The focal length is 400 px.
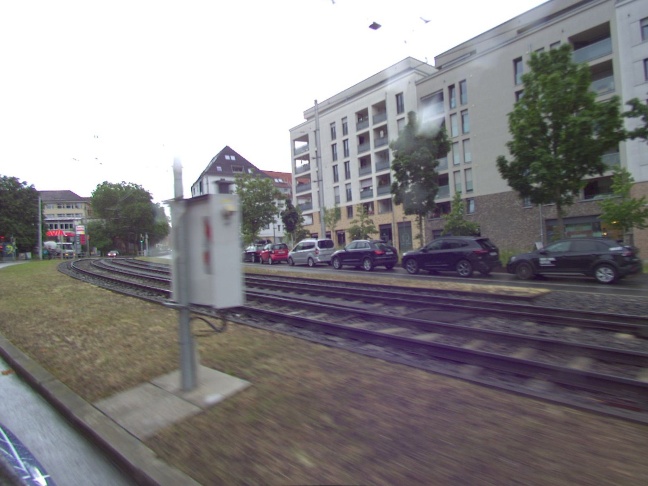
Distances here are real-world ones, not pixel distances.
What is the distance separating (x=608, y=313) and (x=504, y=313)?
255 cm

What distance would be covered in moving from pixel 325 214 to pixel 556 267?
17596 millimetres

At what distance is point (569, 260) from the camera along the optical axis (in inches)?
544

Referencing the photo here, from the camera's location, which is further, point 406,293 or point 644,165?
point 644,165

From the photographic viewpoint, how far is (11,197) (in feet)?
216

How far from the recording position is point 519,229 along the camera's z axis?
3607 cm

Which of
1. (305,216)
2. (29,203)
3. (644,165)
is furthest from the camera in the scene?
(29,203)

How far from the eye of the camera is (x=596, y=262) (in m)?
13.3

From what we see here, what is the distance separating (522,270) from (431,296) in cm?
600

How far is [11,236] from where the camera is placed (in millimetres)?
63202

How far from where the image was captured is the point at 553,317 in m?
7.92

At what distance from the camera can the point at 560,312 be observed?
786cm

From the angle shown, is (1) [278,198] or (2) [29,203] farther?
(2) [29,203]

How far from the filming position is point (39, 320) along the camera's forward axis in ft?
23.9

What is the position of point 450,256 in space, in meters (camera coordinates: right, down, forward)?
(5.37, 0.53, 17.01)

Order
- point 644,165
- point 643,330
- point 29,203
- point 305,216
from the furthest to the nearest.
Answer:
point 29,203
point 305,216
point 644,165
point 643,330

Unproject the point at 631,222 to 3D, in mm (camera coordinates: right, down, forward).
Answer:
(18453, -1189, 24011)

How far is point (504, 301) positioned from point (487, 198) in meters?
31.4

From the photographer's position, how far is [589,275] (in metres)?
13.4

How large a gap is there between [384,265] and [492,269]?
18.6 feet

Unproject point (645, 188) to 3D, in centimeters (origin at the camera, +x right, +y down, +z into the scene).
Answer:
(2330, -380, 2892)

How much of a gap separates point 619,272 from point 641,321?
23.5 feet

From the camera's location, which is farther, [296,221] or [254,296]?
[296,221]
